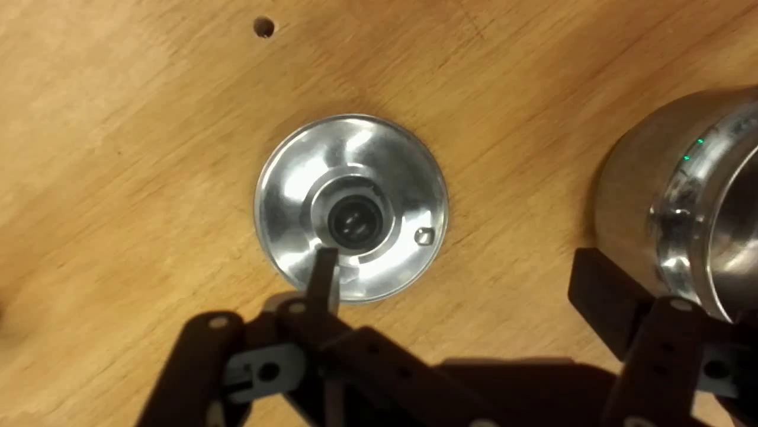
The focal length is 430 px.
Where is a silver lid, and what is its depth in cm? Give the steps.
Position in the image: (351, 193)
Opposite edges: (259, 181), (444, 233)
Size in the image = √((444 - 259)² + (233 - 181)²) = 192 px
True size ≈ 9.5 cm
Depth = focal length × true size / size in the image = 430 × 9.5 / 192 = 21.3 cm
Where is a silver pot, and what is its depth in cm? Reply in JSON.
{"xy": [677, 185], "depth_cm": 16.9}
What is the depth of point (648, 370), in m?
0.08
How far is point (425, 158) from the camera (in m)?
0.21
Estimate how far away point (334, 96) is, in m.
0.21
